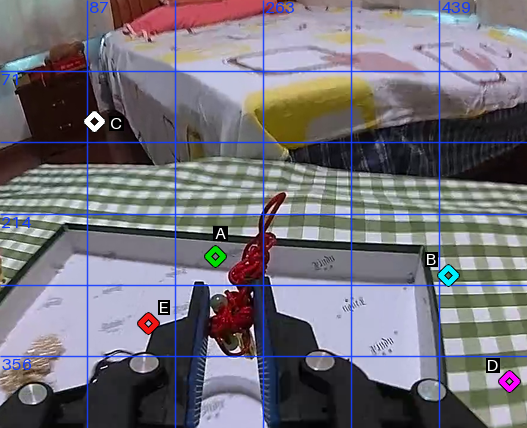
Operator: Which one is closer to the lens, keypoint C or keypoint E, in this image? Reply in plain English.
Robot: Going with keypoint E.
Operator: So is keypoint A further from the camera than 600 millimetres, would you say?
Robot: no
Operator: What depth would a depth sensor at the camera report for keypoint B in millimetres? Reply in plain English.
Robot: It's 277 millimetres away.
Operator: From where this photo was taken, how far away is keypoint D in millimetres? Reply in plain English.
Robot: Maybe 186 millimetres.
